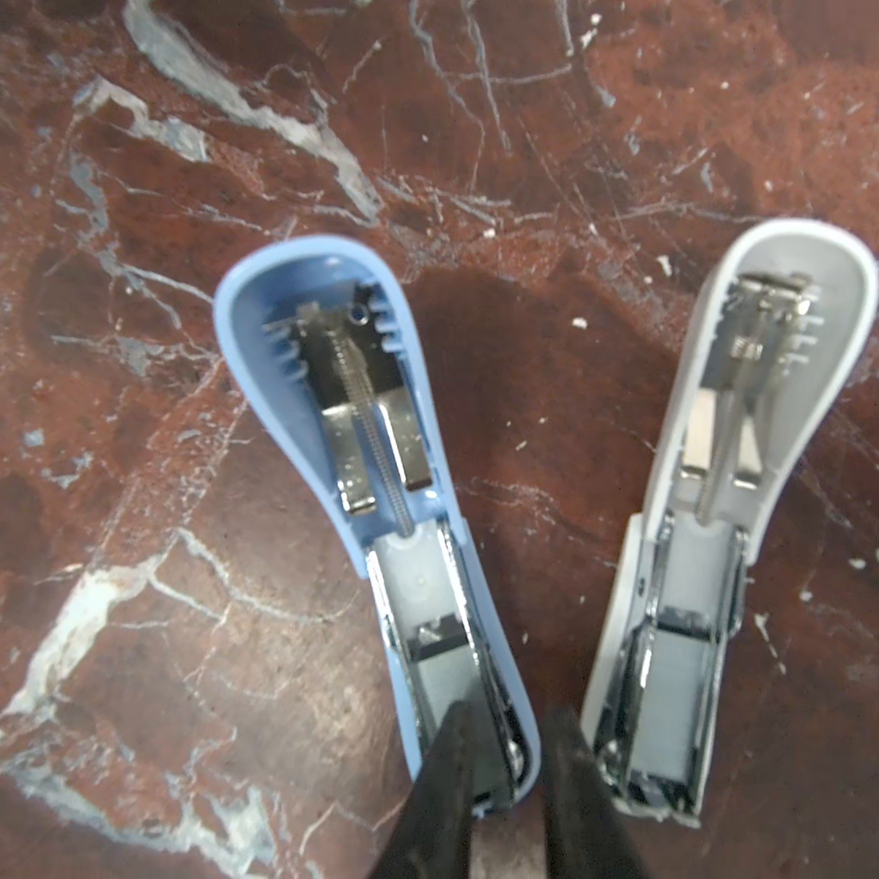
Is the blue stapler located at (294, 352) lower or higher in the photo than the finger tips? higher
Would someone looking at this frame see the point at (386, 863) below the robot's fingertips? yes
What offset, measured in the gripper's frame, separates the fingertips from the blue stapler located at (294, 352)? 1.6in to the left; 2.3in up; 1.3in forward
